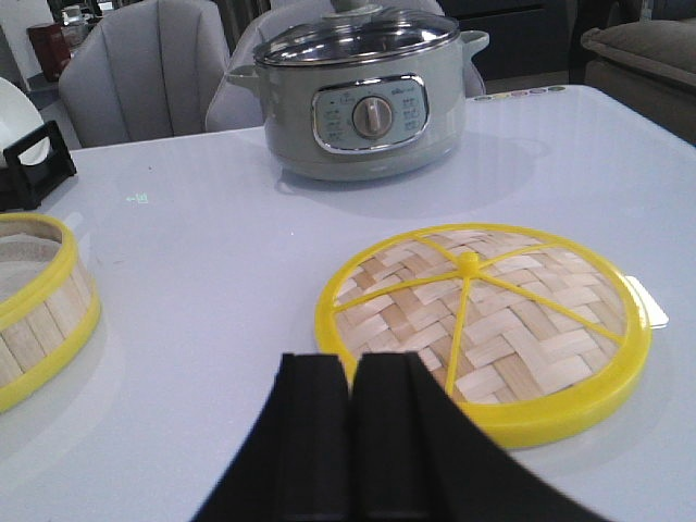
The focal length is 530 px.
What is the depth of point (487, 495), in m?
0.068
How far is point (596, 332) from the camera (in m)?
0.322
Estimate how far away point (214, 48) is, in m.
1.344
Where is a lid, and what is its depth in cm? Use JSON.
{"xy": [523, 321], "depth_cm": 32.6}
